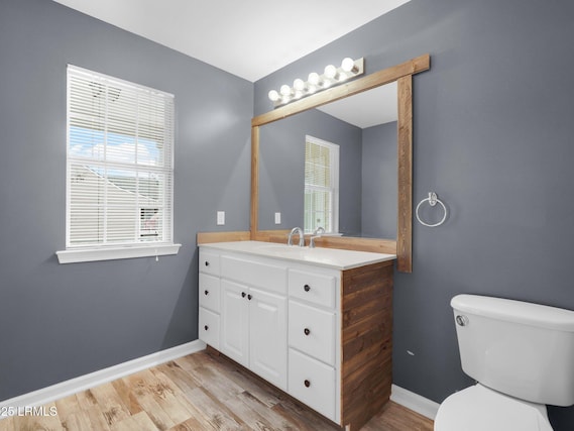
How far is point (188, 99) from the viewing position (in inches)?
96.3

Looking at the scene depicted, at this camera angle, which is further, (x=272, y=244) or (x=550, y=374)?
(x=272, y=244)

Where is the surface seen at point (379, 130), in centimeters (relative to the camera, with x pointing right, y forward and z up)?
(57, 186, 51)

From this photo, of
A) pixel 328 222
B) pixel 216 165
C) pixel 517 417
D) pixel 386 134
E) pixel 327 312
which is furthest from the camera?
pixel 216 165

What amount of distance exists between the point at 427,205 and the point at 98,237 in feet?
6.68

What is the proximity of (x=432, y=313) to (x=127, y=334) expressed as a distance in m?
1.97

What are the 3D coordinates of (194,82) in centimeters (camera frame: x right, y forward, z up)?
(-73, 248, 105)

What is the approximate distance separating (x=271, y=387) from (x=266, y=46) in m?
2.33

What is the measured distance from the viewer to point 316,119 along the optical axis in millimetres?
2268

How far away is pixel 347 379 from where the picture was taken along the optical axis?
148cm

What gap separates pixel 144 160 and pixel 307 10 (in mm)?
1470

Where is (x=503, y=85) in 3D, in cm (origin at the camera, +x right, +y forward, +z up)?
(102, 141, 61)

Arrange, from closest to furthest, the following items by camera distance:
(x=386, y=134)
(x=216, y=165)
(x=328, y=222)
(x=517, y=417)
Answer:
(x=517, y=417) < (x=386, y=134) < (x=328, y=222) < (x=216, y=165)

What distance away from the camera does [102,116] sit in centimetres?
208

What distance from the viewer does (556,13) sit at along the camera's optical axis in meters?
1.27

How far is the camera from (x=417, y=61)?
168 centimetres

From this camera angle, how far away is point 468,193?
1.52 metres

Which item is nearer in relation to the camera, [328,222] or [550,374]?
[550,374]

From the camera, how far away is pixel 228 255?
2.17 m

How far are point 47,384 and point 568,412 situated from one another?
2.66 meters

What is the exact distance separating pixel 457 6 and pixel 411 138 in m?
0.69

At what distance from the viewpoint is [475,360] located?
1.33 meters

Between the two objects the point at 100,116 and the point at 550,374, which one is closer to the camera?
the point at 550,374
